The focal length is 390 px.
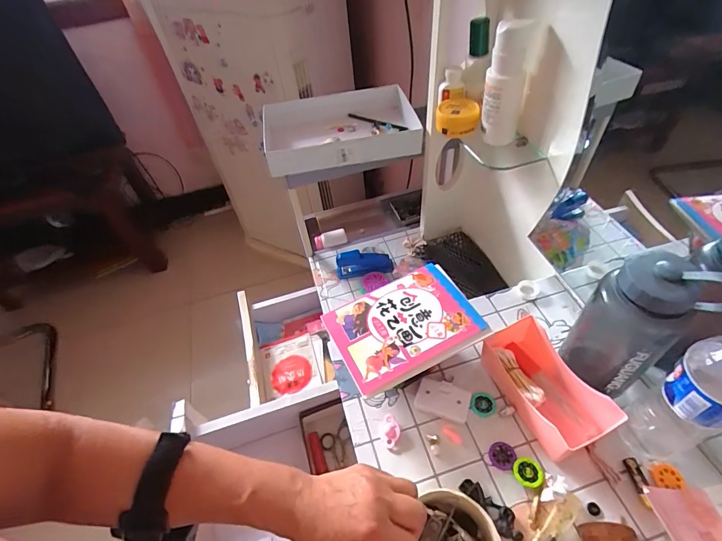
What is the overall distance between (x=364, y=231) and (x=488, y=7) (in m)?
0.580

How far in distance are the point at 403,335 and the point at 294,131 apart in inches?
21.57

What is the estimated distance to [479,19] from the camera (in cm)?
57.6

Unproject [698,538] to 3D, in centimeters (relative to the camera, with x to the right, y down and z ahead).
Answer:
(32.5, 25.8, 37.5)

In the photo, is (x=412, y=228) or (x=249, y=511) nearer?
(x=249, y=511)

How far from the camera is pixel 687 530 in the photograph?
37.4cm

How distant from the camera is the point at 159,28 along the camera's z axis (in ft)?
4.373

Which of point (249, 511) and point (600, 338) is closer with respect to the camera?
point (249, 511)

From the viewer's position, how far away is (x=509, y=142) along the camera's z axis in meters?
0.615

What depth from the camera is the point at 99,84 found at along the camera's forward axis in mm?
2064

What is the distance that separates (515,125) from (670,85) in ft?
7.001

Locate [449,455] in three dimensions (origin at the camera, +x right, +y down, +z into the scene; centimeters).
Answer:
(10.7, 22.2, 46.8)

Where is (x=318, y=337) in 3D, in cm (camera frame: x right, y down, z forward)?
(-10.3, 16.5, 95.9)

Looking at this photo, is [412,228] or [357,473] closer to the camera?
[357,473]

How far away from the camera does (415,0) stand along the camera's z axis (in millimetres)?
782

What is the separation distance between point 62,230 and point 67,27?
1.050 metres

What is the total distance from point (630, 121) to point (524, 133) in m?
2.121

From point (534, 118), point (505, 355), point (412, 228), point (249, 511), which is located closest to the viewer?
point (249, 511)

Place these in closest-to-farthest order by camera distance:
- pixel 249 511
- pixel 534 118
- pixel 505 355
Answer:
pixel 249 511 < pixel 505 355 < pixel 534 118

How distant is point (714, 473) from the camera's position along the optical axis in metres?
0.435

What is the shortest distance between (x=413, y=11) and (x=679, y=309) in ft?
2.481

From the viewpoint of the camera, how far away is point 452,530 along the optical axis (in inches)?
15.72

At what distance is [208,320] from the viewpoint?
82.61 inches
